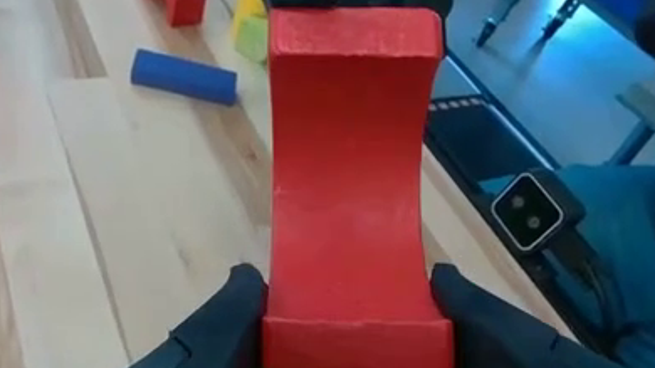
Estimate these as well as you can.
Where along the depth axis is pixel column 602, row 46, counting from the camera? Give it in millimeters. I'd estimate 3026 mm.
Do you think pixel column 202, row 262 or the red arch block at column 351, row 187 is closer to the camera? That would be the red arch block at column 351, row 187.
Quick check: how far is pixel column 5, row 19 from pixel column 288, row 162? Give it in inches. Straight line: 14.9 in.
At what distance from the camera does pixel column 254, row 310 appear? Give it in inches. 3.3 in from the camera.
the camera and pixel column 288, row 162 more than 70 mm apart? yes
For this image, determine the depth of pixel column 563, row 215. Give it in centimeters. About 36.6 cm from the camera.
